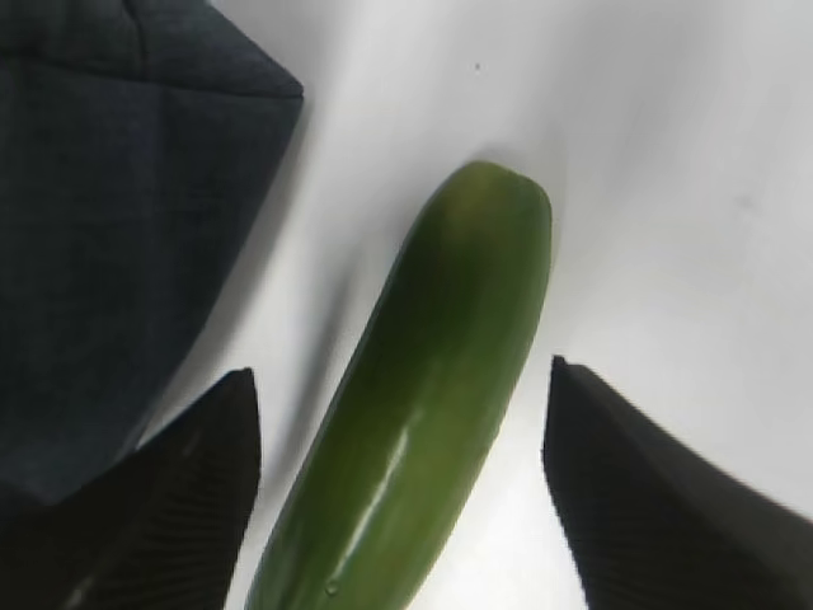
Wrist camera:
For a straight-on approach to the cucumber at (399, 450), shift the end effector 0.001 metres left and 0.033 metres down.
